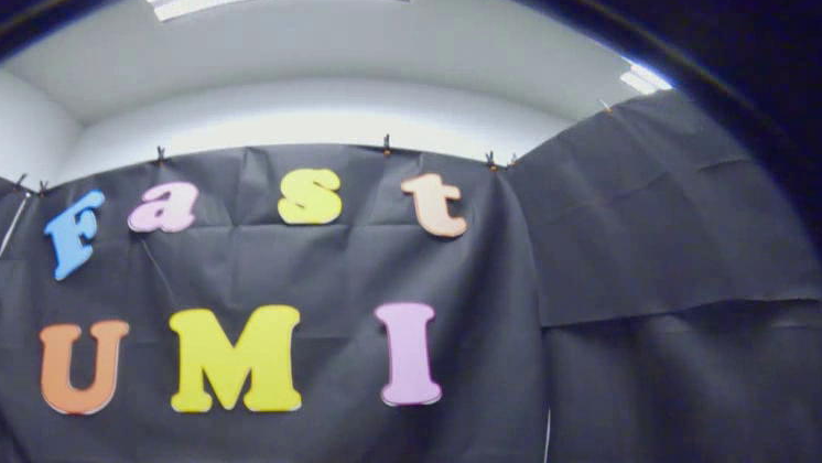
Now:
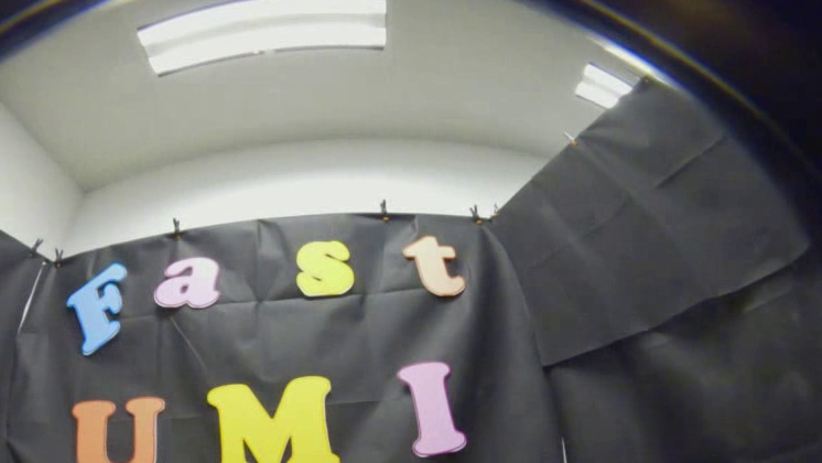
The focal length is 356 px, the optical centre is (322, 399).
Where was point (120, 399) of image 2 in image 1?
[86, 323]
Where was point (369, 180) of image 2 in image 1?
[376, 115]
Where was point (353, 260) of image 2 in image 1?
[343, 190]
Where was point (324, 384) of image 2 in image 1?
[293, 315]
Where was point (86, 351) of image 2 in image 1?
[58, 276]
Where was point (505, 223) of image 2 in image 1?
[522, 173]
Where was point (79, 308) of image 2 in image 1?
[56, 234]
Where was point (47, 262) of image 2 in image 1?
[31, 194]
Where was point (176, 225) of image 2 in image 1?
[161, 152]
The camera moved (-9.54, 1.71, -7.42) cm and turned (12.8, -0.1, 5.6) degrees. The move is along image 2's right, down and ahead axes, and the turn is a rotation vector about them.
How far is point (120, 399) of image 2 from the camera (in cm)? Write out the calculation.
In image 1: (86, 323)
Lens distortion: too large to triangulate
Depth by eye ≈ 96.5 cm
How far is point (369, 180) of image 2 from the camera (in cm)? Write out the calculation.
In image 1: (376, 115)
Lens distortion: too large to triangulate
Depth by eye ≈ 146.1 cm
